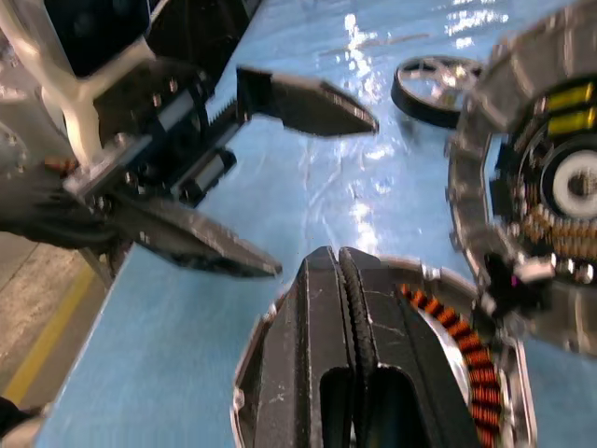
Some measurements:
<question>Give the depth of the spot at [517, 395] relative to the camera. (in millimeters)</question>
<answer>106</answer>
<question>As seen in the photo, which lies farther from the camera: the spot at [233, 185] or the spot at [38, 59]?</question>
<answer>spot at [233, 185]</answer>
<question>the depth at the spot at [294, 354]? (in millimeters)</question>
<answer>64</answer>
<question>Of the spot at [389, 190] and the spot at [524, 278], which is a longer way from the camera?</question>
<answer>spot at [389, 190]</answer>
<question>How far off is the spot at [294, 354] from the spot at [548, 191]? (in millimeters)</question>
<answer>90</answer>
